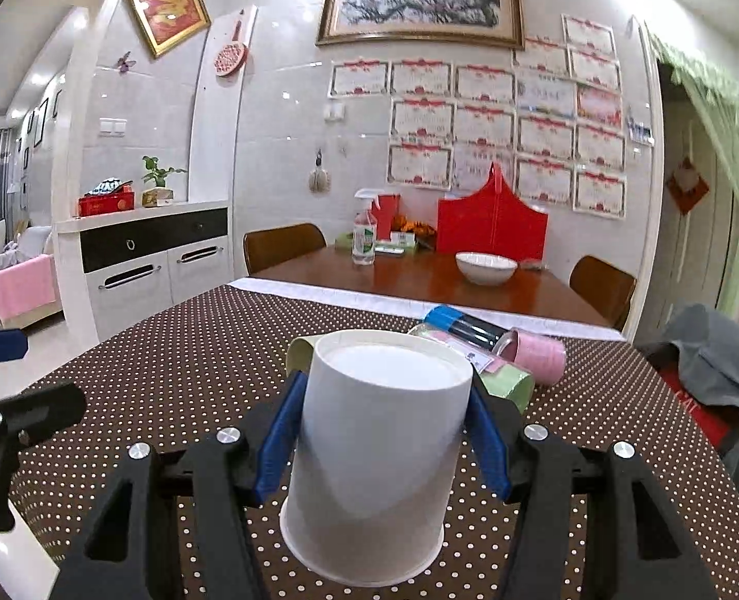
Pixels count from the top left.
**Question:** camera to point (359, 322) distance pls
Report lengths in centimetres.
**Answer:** 50.5

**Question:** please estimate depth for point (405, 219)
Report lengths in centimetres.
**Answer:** 128.9

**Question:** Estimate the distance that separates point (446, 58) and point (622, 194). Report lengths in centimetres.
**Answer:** 98.4

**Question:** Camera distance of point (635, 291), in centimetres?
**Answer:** 113.8

